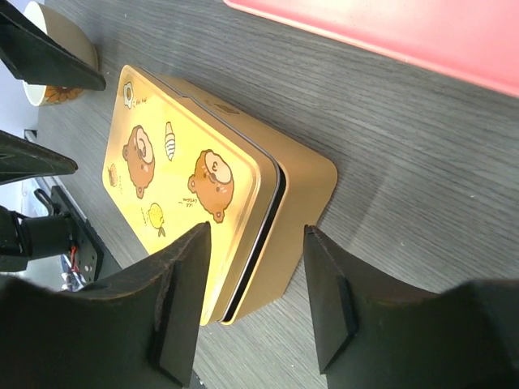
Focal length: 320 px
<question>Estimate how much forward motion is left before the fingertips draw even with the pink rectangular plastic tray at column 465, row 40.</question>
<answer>Ignoring sideways offset, the pink rectangular plastic tray at column 465, row 40 is ahead of the fingertips along the tool axis by 0.063 m.</answer>
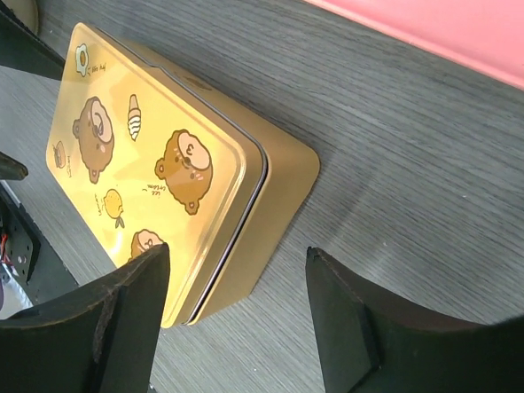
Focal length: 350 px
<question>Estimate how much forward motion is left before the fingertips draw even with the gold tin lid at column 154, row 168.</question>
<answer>Ignoring sideways offset, the gold tin lid at column 154, row 168 is ahead of the fingertips along the tool axis by 0.054 m.</answer>
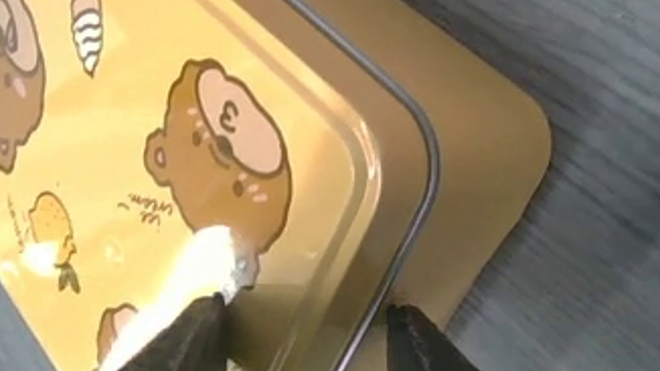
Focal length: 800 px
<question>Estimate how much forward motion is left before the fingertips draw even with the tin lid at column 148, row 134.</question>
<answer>Ignoring sideways offset, the tin lid at column 148, row 134 is ahead of the fingertips along the tool axis by 0.031 m.</answer>
